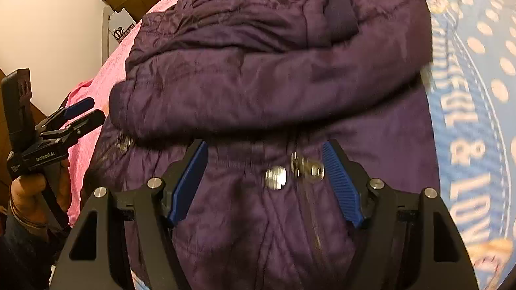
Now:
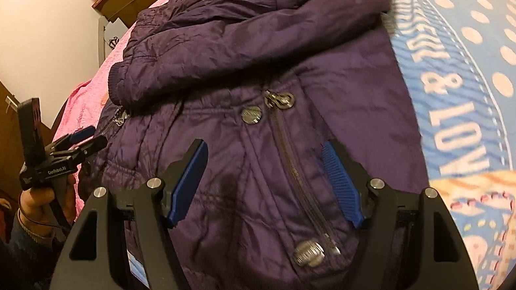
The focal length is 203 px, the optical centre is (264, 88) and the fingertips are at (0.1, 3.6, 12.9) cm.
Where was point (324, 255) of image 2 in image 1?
out of view
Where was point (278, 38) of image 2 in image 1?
[312, 96]
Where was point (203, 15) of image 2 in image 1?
[218, 39]
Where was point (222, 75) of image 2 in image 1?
[243, 130]
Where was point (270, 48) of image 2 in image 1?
[303, 108]
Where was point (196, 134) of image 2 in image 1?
[212, 194]
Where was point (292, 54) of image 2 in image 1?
[327, 117]
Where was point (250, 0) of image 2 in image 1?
[275, 29]
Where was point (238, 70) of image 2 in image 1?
[263, 129]
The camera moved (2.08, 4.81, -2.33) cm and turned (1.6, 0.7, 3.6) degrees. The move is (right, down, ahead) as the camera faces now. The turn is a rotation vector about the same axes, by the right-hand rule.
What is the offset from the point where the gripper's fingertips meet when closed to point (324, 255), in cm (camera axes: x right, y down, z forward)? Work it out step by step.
Match in image 1: out of view, so can't triangulate
Estimated depth ≈ 7.4 cm
Right of the camera ≈ 3.1 cm
Down from the camera ≈ 8.5 cm
From the fingertips = (right, down, depth) - fingertips = (3.1, 8.5, 7.4) - (0.1, 3.6, 12.9) = (3.0, 4.9, -5.5) cm
Between the fingers? no
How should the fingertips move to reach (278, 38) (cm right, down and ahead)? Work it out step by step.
Match in image 1: (312, 96)
Lens distortion: small
Corrected for the turn = (312, 96) rotated by (-1.6, -0.7, -3.6) degrees = (310, 99)
Disparity in y = 99 - 38 = 61 px
Pixels from centre = 99 - 88 = 11 px
Depth = (focal length * move down - pixels from centre * move ahead) / disparity = (203 * 4.81 - 11 * (-2.33)) / 61 = (976.43 - (-25.63)) / 61 = 1002.06 / 61 = 16.4 cm
Right of the camera ≈ 1.2 cm
Down from the camera ≈ -4.2 cm
From the fingertips = (right, down, depth) - fingertips = (1.2, -4.2, 16.4) - (0.1, 3.6, 12.9) = (1.1, -7.8, 3.5) cm
Between the fingers? no
